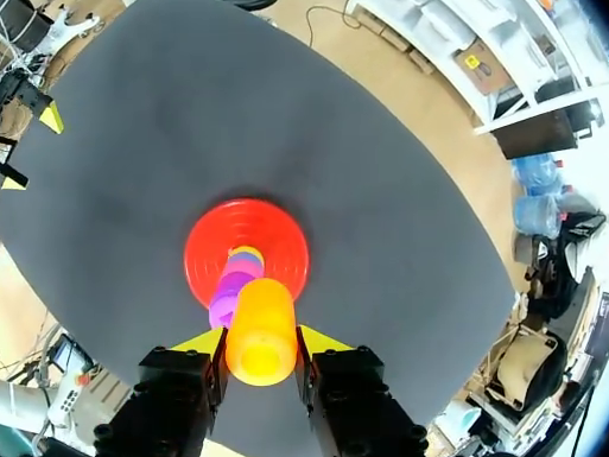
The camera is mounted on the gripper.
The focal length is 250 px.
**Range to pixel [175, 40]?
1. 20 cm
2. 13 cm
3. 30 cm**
3. 30 cm

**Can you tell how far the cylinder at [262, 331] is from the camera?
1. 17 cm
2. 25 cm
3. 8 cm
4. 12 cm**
3. 8 cm

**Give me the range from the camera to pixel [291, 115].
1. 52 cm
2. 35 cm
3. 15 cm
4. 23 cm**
2. 35 cm

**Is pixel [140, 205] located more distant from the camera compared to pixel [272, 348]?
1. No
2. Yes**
2. Yes

